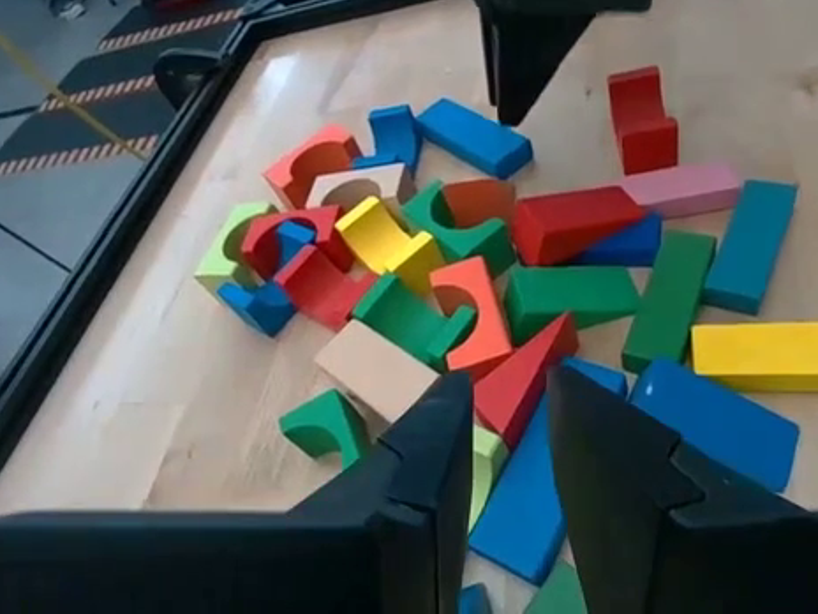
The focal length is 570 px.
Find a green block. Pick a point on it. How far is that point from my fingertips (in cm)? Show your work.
Where the fingertips would meet: at (512, 402), depth ≈ 11.0 cm
Green block: at (663, 314), depth ≈ 25.3 cm
Forward = object depth - fingertip depth = 25.3 - 11.0 = 14.3 cm
Right of the fingertips ≈ 8.0 cm
Down from the fingertips ≈ -1.4 cm
Distance = sqrt(forward^2 + right^2 + down^2) = sqrt(14.3^2 + 8.0^2 + (-1.4)^2) = 16.4 cm
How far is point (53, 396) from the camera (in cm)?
35.3
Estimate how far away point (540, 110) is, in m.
0.39
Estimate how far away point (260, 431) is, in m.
0.29
